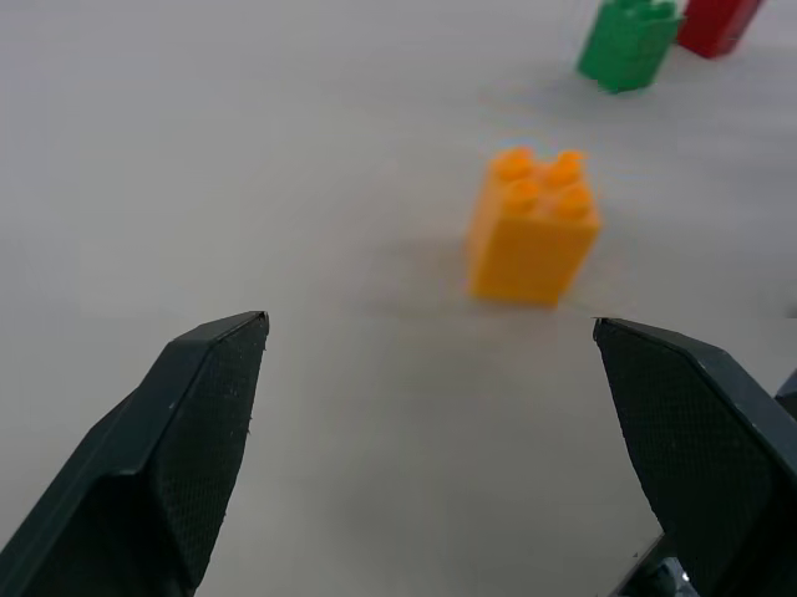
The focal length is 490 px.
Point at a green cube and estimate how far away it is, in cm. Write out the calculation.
Pixel: (635, 31)
Endpoints: (594, 23), (662, 56)
Span in the image = √((662 − 594)² + (56 − 23)²) = 76 px
Real span ≈ 4.1 cm
Distance = focal length × real span ÷ span in the image = 490 × 4.1 ÷ 76 = 26.4 cm
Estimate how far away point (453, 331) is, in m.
0.149
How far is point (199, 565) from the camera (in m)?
0.066
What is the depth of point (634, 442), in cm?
8.5
